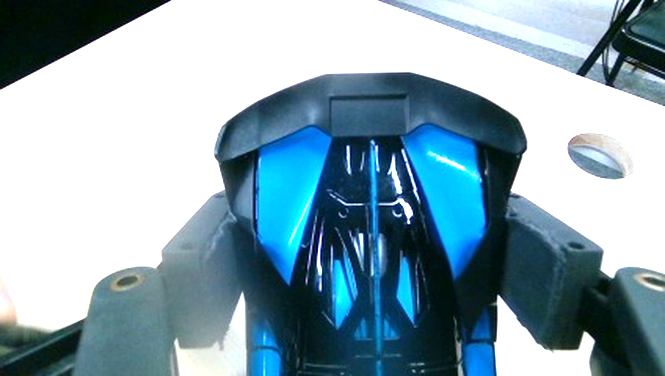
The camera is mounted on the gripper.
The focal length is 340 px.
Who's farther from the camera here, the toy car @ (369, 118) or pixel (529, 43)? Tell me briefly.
Pixel (529, 43) is more distant.
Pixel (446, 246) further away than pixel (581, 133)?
No
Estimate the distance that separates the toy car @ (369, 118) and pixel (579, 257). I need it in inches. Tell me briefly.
My estimate is 1.8 inches.
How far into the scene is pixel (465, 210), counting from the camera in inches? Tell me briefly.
2.8 inches, roughly.
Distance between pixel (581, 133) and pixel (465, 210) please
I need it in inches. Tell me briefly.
They're about 11.3 inches apart.
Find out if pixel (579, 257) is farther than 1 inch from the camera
Yes
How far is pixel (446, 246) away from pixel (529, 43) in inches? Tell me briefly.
The distance is about 71.6 inches.
